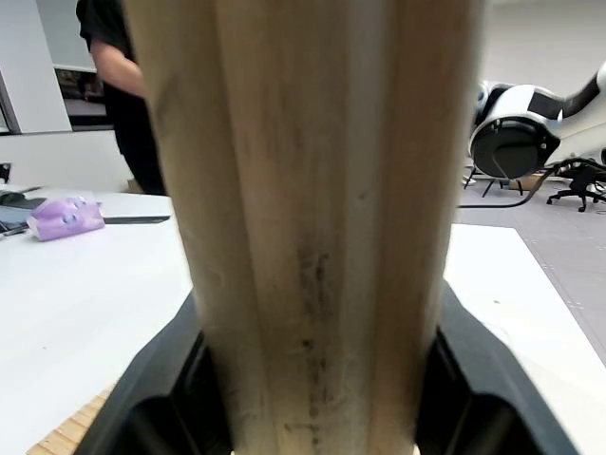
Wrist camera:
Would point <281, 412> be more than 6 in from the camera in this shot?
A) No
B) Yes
A
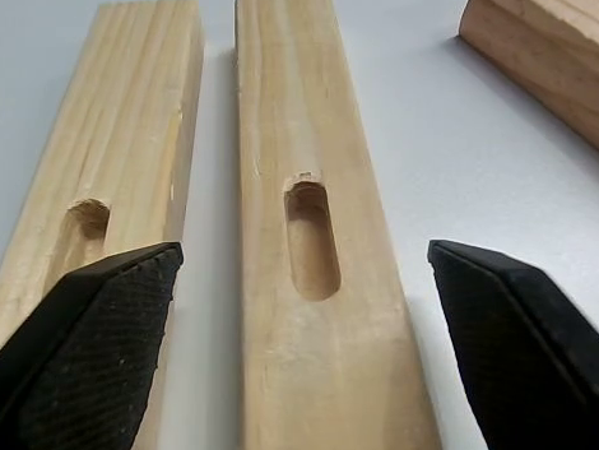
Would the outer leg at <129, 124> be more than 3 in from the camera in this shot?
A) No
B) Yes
B
